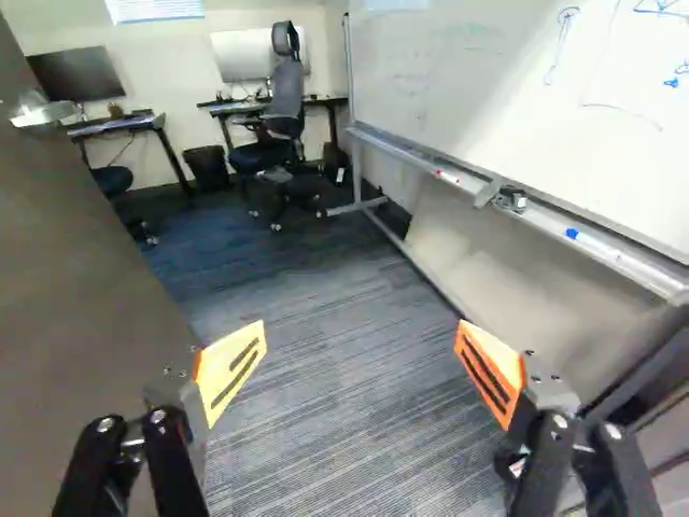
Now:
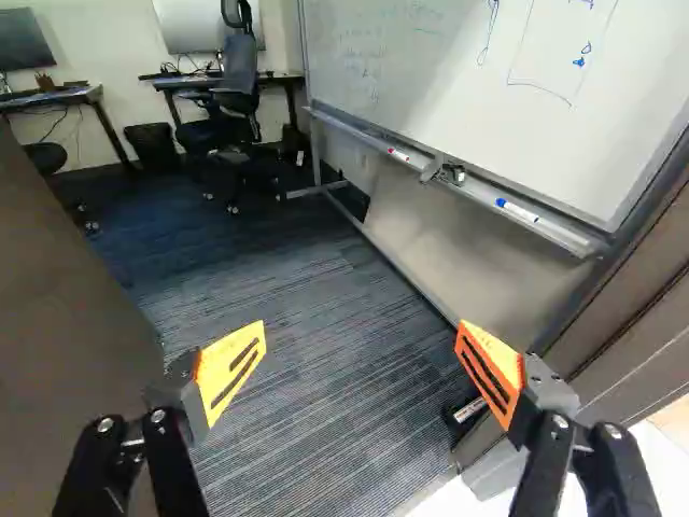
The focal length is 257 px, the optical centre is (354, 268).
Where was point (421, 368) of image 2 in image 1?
[469, 407]
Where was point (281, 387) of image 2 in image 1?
[320, 414]
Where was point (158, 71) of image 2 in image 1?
[214, 99]
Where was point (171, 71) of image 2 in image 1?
[225, 98]
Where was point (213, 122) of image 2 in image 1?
[261, 145]
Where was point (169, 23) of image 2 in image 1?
[223, 53]
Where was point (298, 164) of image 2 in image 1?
[338, 180]
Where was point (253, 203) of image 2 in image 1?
[295, 220]
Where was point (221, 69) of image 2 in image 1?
[269, 95]
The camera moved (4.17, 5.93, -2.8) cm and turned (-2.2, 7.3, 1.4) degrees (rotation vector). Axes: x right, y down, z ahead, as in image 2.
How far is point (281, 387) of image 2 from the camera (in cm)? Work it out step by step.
In image 1: (320, 414)
Lens distortion: small
Corrected for the turn = (320, 414) rotated by (2.2, -7.3, -1.4) degrees = (291, 406)
Disparity in y = 406 - 387 = 19 px
Pixels from centre = 406 - 268 = 138 px
Depth = (focal length * move down - pixels from centre * move ahead) / disparity = (257 * 5.93 - 138 * (-2.8)) / 19 = (1524.01 - (-386.4)) / 19 = 1910.41 / 19 = 100.5 cm
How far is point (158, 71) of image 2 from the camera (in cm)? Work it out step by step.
In image 1: (214, 99)
Lens distortion: small
Corrected for the turn = (214, 99) rotated by (2.2, -7.3, -1.4) degrees = (158, 73)
Disparity in y = 73 - 71 = 2 px, too small to triangulate
Estimated depth ≈ 221.2 cm
